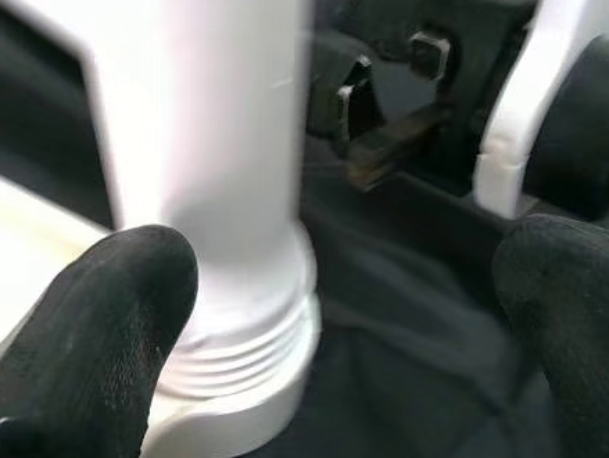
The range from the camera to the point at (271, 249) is 13.4 cm.
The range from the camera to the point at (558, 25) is 13.1 cm.
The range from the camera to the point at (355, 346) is 18.5 cm.
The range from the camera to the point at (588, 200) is 13.8 cm.
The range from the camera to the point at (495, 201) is 15.8 cm.
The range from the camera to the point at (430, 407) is 17.2 cm.
